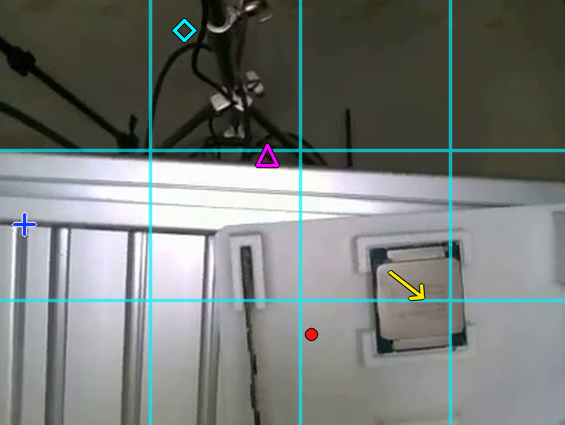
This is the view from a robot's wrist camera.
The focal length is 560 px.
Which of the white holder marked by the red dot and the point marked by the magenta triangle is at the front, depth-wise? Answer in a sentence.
Of the white holder marked by the red dot and the point marked by the magenta triangle, the camera is closer to the white holder marked by the red dot.
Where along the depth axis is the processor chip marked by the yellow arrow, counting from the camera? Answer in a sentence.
In this image, the depth of the processor chip marked by the yellow arrow is roughly 26.9cm.
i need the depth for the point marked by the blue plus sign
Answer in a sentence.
Looking through the camera, the point marked by the blue plus sign is about 28.0cm away.
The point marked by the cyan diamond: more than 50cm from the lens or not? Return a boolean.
true
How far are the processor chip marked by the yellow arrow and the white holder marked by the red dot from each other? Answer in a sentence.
The processor chip marked by the yellow arrow and the white holder marked by the red dot sit about 5.8cm from each other.
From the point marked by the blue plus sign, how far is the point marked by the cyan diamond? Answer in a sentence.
The point marked by the cyan diamond lies at a distance from the point marked by the blue plus sign of about 93.4cm.
